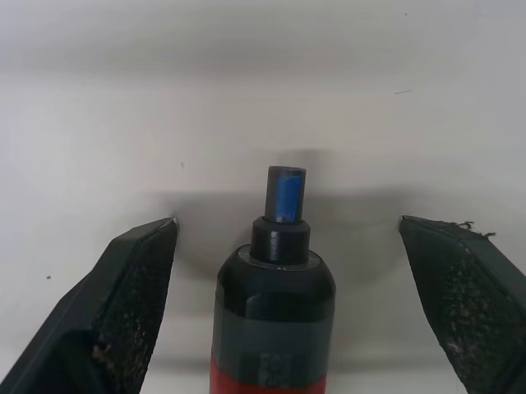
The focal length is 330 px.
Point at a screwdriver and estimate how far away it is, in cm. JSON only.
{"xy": [276, 304], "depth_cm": 7.9}
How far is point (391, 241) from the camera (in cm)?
10.3
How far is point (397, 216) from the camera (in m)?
0.103
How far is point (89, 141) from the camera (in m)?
0.100
